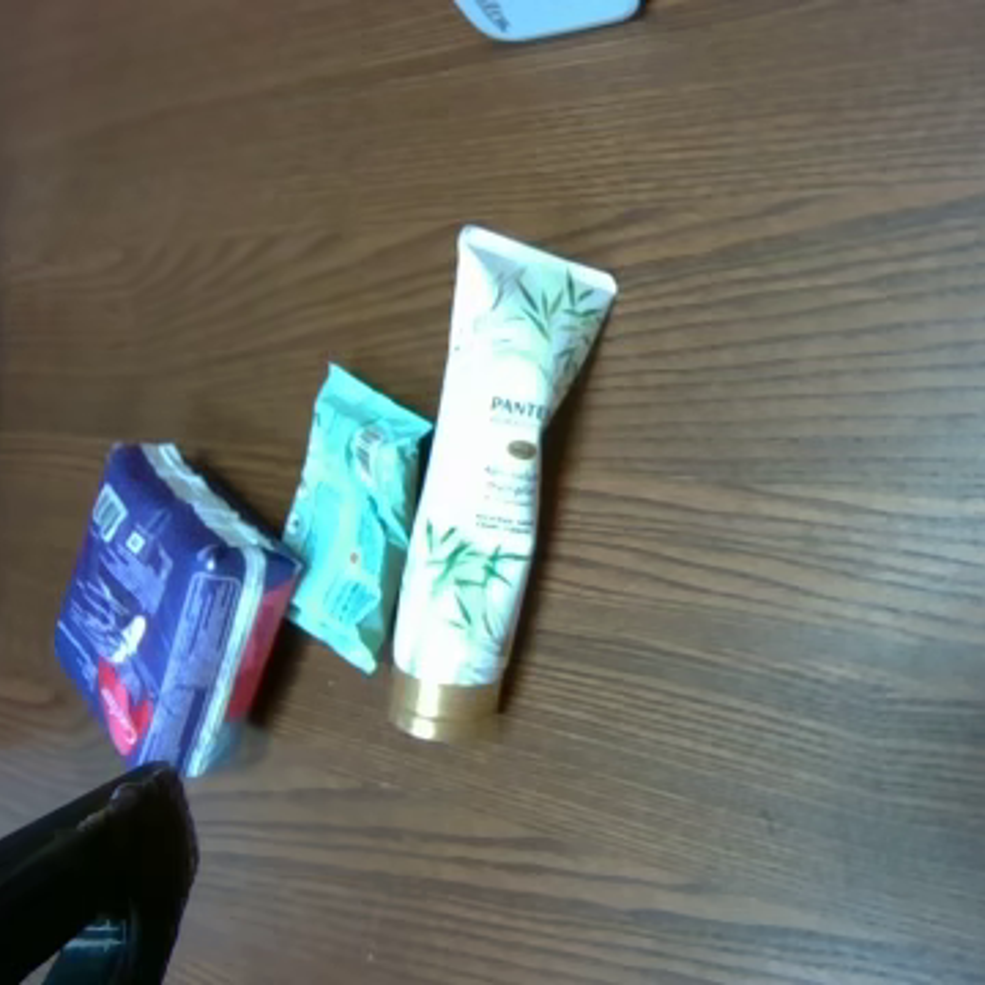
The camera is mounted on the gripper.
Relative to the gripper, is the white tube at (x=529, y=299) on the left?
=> yes
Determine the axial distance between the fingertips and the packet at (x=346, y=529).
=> 30.7 cm
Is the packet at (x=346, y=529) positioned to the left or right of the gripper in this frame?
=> left
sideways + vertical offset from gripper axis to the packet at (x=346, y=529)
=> left by 13.1 cm; down by 12.4 cm
